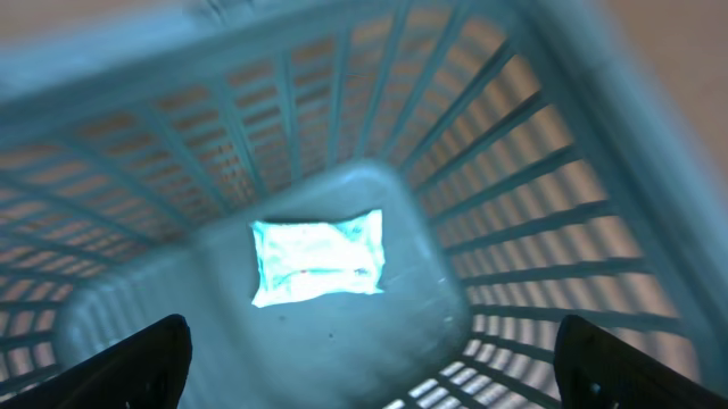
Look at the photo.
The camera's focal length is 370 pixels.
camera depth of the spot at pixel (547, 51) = 7.4 inches.
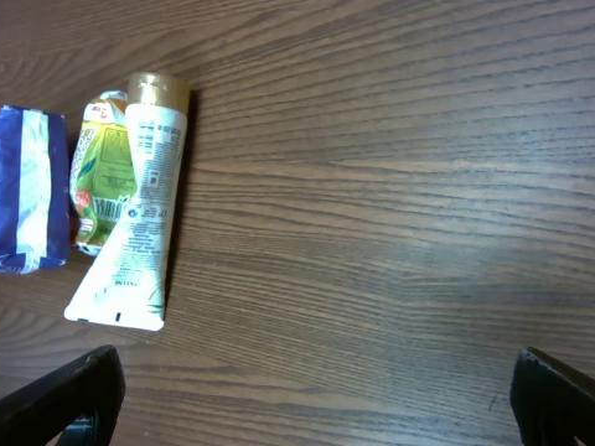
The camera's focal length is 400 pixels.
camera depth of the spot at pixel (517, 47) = 9.2 inches.
